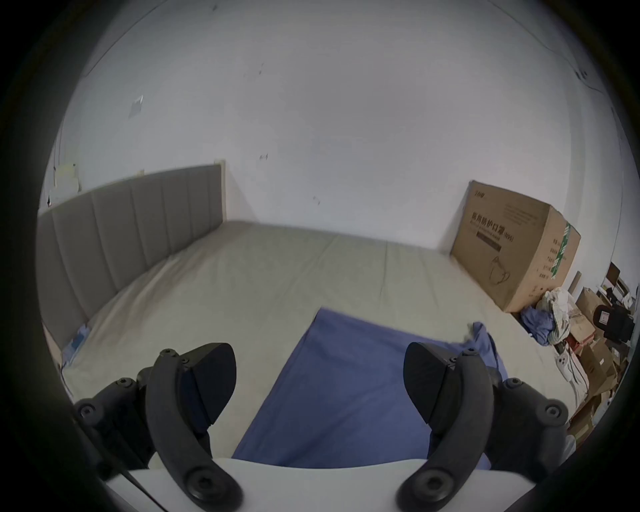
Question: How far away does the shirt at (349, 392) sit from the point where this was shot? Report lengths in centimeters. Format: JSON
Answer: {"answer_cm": 30.4}

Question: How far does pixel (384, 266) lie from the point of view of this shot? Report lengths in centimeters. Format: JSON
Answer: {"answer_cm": 79.1}

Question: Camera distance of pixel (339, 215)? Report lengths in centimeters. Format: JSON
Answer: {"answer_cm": 108.6}

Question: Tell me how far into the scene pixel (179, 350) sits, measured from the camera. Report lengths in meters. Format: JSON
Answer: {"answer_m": 0.314}

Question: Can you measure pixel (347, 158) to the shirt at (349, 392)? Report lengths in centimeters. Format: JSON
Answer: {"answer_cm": 102.2}

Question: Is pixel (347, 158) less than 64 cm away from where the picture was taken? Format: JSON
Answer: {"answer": false}

